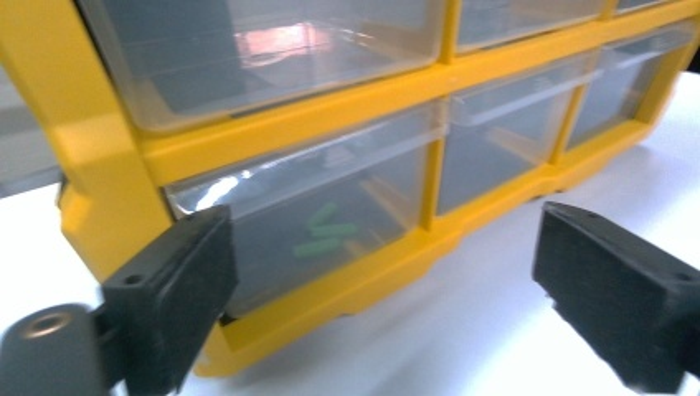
- The spot at (160, 284) or the spot at (464, 282): which one is farther away from the camera?
- the spot at (464, 282)
- The spot at (590, 28) or the spot at (641, 332): which one is farther away from the camera?
- the spot at (590, 28)
- The spot at (501, 302) or the spot at (99, 187): which one is farther away from the camera?
- the spot at (501, 302)
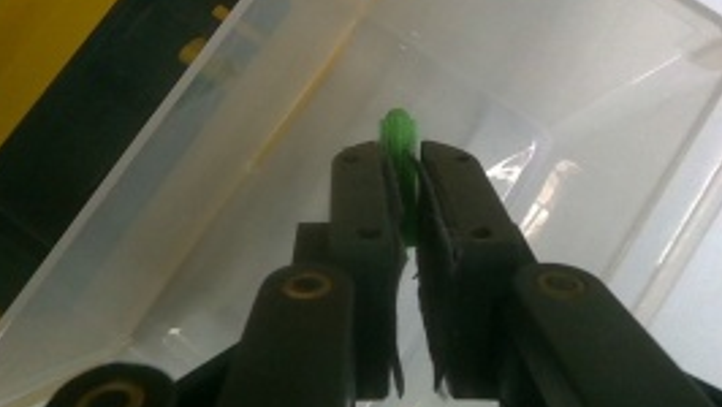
- The spot at (574, 340) or the spot at (137, 80): which one is farther away from the camera?
- the spot at (137, 80)
- The spot at (598, 104) or the spot at (289, 356): which one is farther away from the camera?
- the spot at (598, 104)
